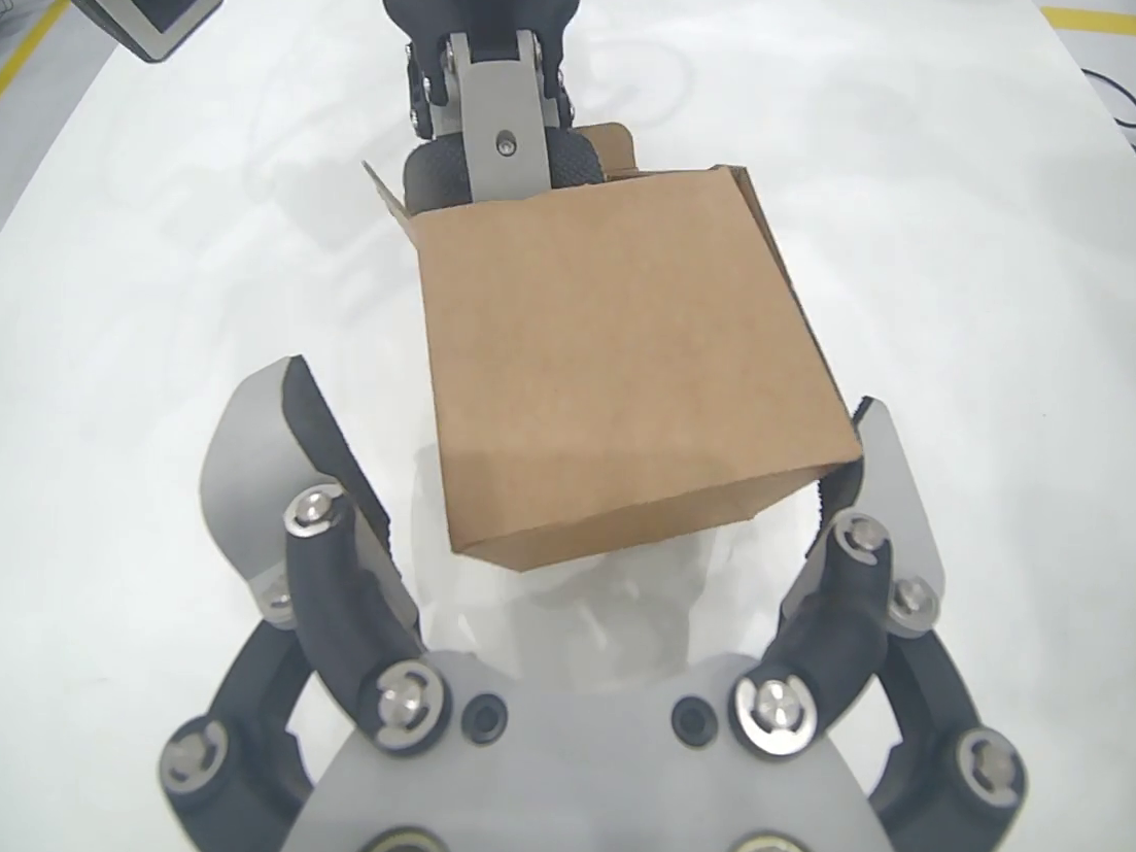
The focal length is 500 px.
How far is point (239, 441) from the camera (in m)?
0.080
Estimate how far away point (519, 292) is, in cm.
10.9
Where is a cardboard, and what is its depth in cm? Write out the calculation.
Location: (629, 374)
Endpoints: (432, 375), (795, 297)
Size in the image = √((795 − 432)² + (375 − 297)²) = 371 px
True size ≈ 8.1 cm
Distance from the camera = focal length × true size / size in the image = 500 × 8.1 / 371 = 10.9 cm
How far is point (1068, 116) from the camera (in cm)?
25.7
